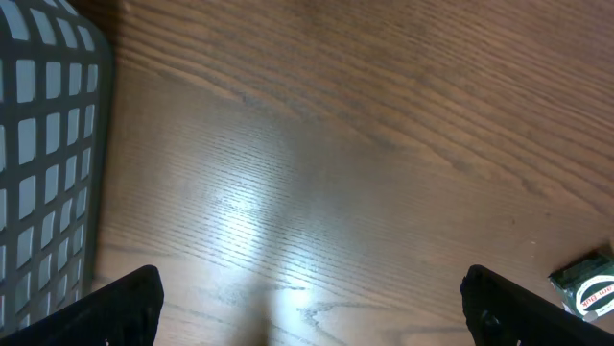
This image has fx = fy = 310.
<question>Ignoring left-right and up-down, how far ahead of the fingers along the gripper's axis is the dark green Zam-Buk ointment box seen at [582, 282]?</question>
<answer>approximately 18.4 cm</answer>
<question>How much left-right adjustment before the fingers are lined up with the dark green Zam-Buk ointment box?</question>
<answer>right by 30.4 cm</answer>
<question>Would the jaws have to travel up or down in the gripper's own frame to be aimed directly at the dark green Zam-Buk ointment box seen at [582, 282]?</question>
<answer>down</answer>
